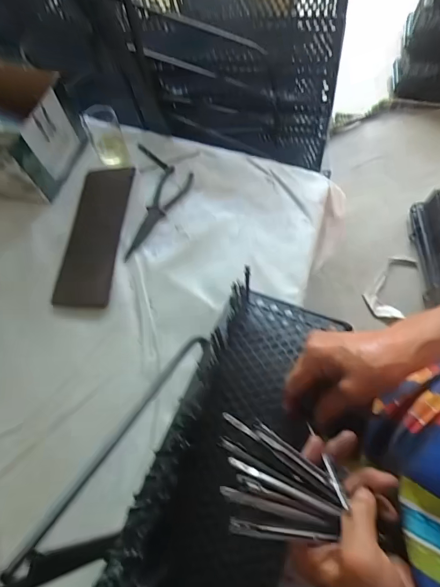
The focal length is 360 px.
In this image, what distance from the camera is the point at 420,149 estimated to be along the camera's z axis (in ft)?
4.776

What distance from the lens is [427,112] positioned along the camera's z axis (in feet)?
4.737

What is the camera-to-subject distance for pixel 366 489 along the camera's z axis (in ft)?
0.919

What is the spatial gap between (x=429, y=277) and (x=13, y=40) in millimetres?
1354

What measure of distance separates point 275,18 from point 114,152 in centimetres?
34.1

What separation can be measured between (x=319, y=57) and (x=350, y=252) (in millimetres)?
737

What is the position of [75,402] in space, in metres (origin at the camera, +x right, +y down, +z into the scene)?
(-0.188, 0.141, 0.473)

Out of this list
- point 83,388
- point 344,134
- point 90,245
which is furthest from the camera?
point 344,134

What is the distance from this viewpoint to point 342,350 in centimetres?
31.6

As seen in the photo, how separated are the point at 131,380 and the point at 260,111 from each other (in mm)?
533

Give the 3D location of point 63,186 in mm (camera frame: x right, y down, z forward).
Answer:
(-266, -182, 619)

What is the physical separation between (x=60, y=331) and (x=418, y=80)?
1596 millimetres

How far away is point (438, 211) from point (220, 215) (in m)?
0.818

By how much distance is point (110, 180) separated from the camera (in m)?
0.607

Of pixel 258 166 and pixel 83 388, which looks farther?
pixel 258 166

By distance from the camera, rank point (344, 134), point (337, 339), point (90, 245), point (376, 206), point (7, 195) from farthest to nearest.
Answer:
point (344, 134) > point (376, 206) > point (7, 195) > point (90, 245) > point (337, 339)

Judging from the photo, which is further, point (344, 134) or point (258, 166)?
point (344, 134)

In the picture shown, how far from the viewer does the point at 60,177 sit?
617mm

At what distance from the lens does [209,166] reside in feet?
2.072

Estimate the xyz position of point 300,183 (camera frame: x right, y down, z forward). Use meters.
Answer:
(0.137, -0.187, 0.615)

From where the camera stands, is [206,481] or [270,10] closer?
[206,481]

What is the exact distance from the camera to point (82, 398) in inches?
18.67

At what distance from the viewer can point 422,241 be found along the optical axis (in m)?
1.093
